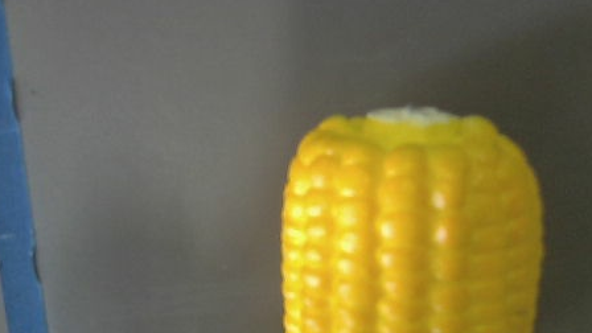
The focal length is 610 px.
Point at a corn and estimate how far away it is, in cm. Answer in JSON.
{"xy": [412, 208], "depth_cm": 9.8}
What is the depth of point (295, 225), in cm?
10.8
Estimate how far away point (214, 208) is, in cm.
14.7
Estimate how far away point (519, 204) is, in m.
0.100
